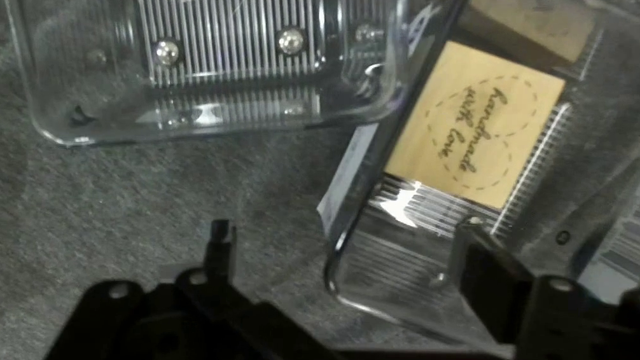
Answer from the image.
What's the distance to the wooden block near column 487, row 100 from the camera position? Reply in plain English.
It's 17.5 cm away.
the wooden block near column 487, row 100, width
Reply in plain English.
Around 5.0 cm across.
